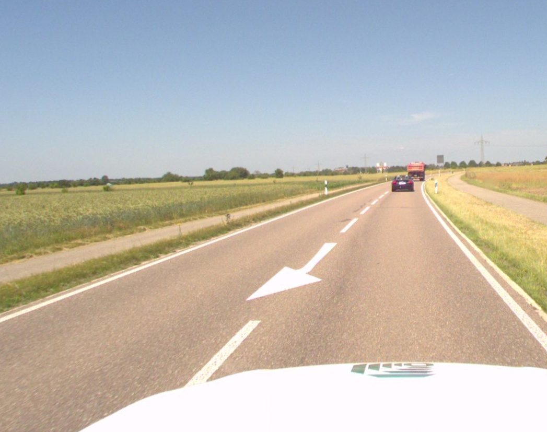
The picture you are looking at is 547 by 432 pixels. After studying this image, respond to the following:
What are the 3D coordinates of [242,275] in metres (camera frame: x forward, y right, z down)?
(8.04, -0.38, 0.87)

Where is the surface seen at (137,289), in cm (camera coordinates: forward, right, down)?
(753, -172, 95)

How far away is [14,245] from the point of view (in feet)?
56.6

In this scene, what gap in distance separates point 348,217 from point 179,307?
11.8 metres

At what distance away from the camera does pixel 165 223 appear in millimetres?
24558

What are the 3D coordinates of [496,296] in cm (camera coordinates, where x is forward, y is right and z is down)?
(581, 271, 99)

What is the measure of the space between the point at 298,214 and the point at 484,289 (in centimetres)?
1297

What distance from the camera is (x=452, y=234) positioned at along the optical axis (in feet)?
38.8

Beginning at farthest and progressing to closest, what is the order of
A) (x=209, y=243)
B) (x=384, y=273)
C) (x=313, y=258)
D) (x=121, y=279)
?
(x=209, y=243) → (x=313, y=258) → (x=121, y=279) → (x=384, y=273)

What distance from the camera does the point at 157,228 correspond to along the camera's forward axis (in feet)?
77.3

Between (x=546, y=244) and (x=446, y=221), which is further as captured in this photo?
(x=446, y=221)

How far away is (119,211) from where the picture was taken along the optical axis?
22.7m

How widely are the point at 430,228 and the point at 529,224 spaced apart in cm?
340

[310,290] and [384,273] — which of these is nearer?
[310,290]

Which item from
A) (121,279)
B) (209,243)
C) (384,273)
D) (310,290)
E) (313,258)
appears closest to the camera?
(310,290)

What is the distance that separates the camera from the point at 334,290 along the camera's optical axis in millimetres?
6680

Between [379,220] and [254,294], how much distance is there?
10.0m

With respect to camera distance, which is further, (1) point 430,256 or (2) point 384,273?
(1) point 430,256

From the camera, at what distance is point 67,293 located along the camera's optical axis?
7458mm

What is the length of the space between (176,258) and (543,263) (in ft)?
21.4

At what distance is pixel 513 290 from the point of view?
6.10 meters

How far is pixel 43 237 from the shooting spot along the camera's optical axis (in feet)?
60.1

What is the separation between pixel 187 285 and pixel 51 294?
179 cm
